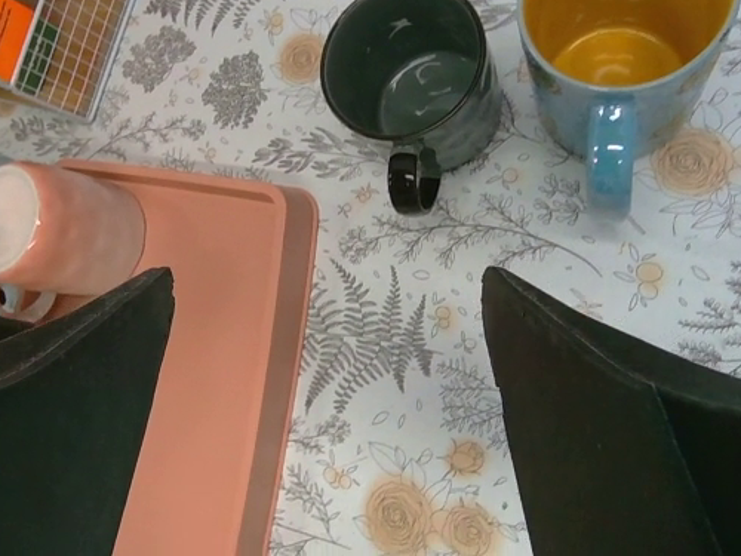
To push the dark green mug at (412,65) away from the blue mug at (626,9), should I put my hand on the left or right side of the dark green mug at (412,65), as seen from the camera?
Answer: Right
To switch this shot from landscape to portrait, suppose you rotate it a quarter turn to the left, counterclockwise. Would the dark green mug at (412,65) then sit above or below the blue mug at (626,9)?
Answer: Below
